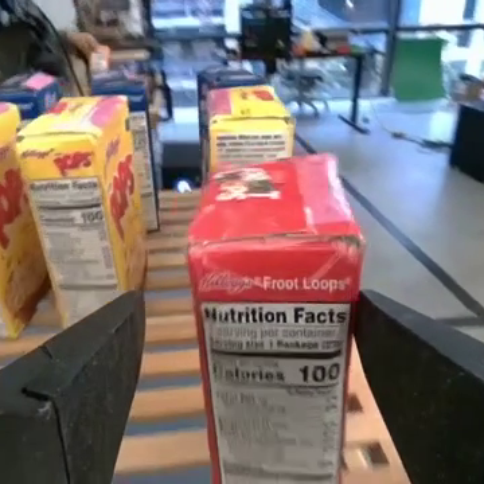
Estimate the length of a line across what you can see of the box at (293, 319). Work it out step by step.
Real size ~ 3.7 cm
Edge pixels: (195, 319), (352, 319)
Size in the image = 352 - 195 = 157 px
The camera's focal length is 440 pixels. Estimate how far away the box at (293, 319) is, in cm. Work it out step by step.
Depth = focal length * real size / size in the image = 440 * 3.7 / 157 = 10.4 cm
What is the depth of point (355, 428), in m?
0.206
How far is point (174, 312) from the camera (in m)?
0.282
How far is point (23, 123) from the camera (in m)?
0.310
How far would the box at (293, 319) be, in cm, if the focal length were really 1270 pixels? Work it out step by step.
Depth = focal length * real size / size in the image = 1270 * 3.7 / 157 = 29.9 cm
